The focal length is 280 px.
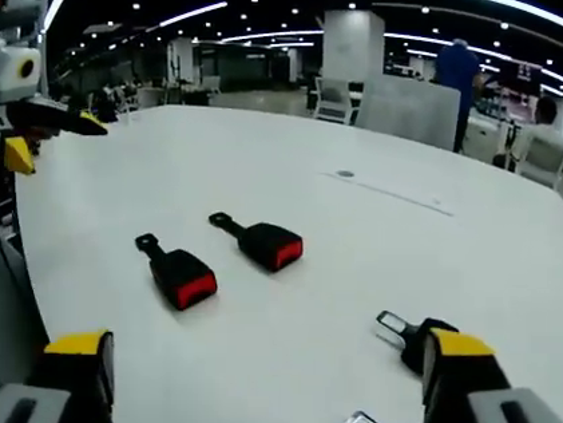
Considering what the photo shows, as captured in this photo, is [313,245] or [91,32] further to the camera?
[91,32]

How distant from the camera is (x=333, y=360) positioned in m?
0.215

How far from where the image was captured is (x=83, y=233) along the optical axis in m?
0.351

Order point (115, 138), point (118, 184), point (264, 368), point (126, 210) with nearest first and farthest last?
point (264, 368)
point (126, 210)
point (118, 184)
point (115, 138)

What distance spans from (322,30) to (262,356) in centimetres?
659.5

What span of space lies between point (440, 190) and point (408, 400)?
1.691 ft

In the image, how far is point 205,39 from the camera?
5.725 meters

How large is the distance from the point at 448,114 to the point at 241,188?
955 millimetres

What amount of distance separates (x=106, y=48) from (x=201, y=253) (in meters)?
7.119

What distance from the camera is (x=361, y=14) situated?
453.0cm

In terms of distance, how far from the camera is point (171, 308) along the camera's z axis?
0.253 meters

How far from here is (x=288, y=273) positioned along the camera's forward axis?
0.316m

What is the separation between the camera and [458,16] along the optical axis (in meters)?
3.786

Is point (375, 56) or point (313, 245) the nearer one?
point (313, 245)

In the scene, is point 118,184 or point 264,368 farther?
point 118,184

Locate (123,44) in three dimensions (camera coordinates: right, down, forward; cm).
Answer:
(-360.8, -394.9, 502.4)

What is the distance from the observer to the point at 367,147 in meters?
0.843

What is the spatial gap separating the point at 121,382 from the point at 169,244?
20.3 cm

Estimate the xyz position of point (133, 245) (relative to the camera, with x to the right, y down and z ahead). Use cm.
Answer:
(-19.8, 4.6, 33.9)

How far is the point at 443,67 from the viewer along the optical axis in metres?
2.108

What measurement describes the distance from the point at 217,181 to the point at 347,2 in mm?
5956

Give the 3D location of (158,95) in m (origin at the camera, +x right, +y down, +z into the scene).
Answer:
(-2.629, -2.533, 5.358)

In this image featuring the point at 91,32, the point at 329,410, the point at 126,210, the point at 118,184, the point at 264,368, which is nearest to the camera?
the point at 329,410
